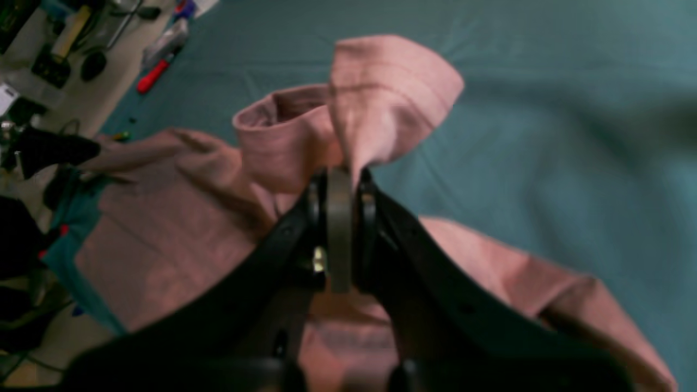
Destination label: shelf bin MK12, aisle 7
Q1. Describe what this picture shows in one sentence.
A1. A black gripper pinches a crumpled pink cloth above a teal surface, with assorted tools and clutter at the left.

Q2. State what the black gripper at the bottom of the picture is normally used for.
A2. It is used for grasping and holding objects so they can be moved.

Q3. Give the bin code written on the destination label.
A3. MK12

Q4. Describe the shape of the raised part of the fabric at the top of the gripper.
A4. A folded, flared flap

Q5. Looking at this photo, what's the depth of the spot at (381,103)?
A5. ~4.1in

